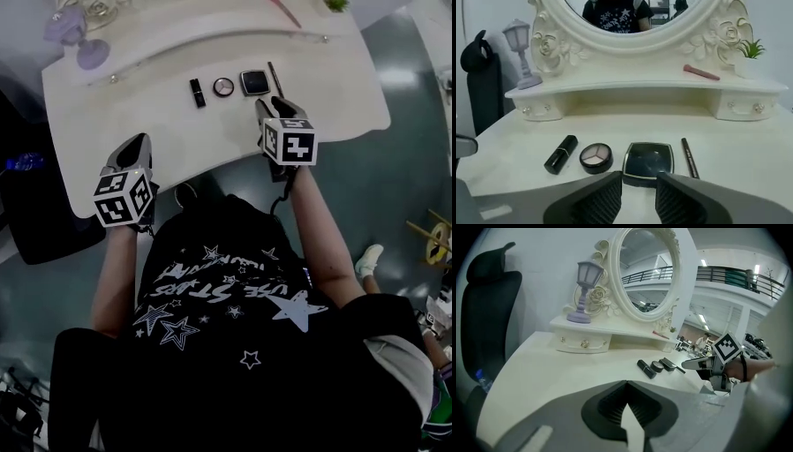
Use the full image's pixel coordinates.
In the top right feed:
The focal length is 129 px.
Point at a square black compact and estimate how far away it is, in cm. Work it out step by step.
Pixel: (649, 159)
Endpoints: (623, 162), (673, 166)
Size in pixels = sqrt((673 - 623)^2 + (166 - 162)^2) = 50 px
Physical size: about 6.6 cm
Distance = focal length * physical size / size in pixels = 129 * 6.6 / 50 = 17.0 cm
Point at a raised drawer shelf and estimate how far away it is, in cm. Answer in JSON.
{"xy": [644, 96], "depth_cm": 36.5}
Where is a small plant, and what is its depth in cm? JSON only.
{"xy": [751, 49], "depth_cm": 22.5}
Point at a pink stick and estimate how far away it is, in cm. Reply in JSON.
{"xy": [701, 73], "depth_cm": 25.7}
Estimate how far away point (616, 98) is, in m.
0.38
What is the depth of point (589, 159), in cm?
17.0
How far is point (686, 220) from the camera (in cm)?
6.3
